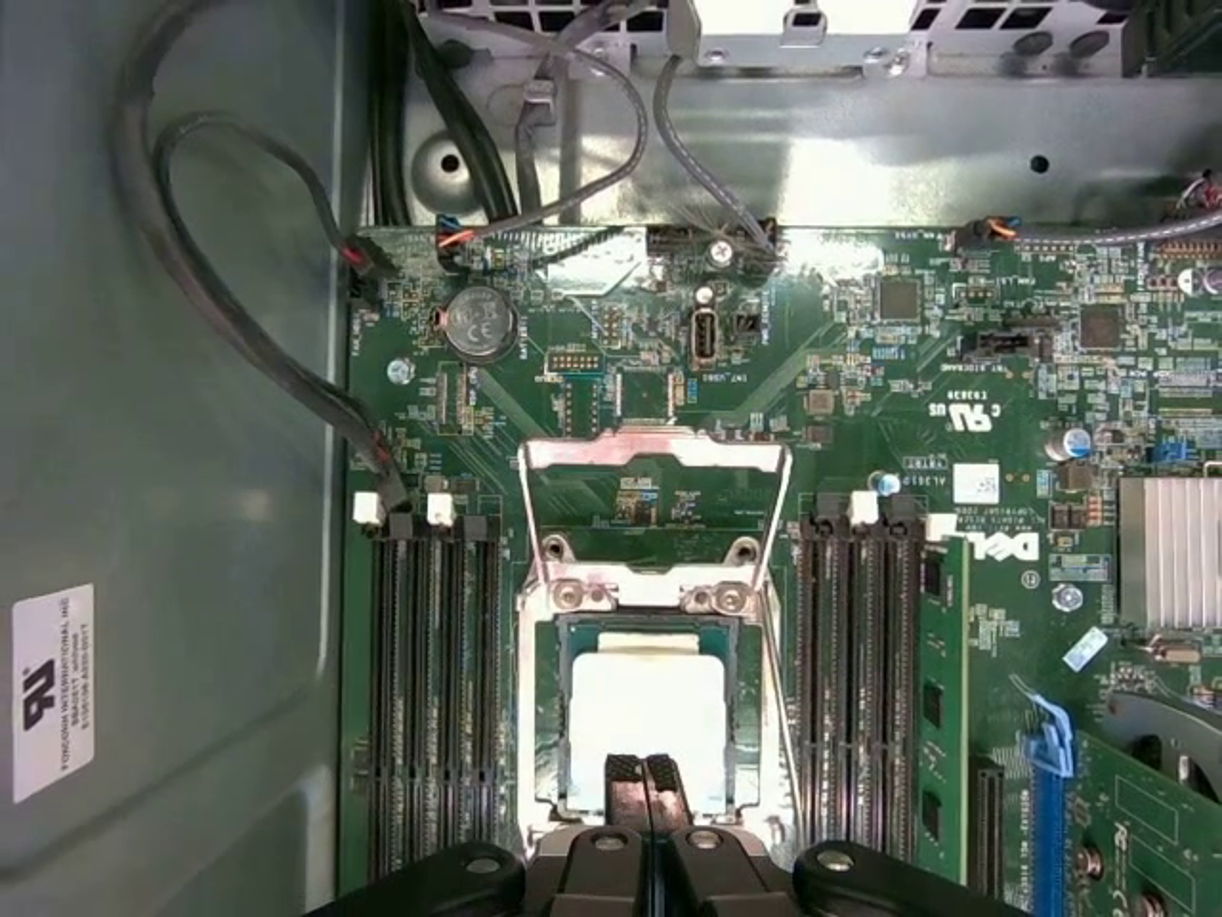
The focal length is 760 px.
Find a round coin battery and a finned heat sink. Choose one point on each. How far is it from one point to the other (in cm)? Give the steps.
Round coin battery: at (478, 319), depth ≈ 21.9 cm
Finned heat sink: at (1169, 556), depth ≈ 20.5 cm
Gap across the image ≈ 20.3 cm
Depth gap = 21.9 − 20.5 = 1.4 cm
Total distance = √(gap across the image² + depth gap²) = √(20.3² + 1.4²) = 20.3 cm
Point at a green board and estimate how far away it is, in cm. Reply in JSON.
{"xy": [858, 363], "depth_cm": 22.0}
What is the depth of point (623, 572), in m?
0.215
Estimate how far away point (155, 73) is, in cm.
13.0
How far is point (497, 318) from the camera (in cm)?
21.9
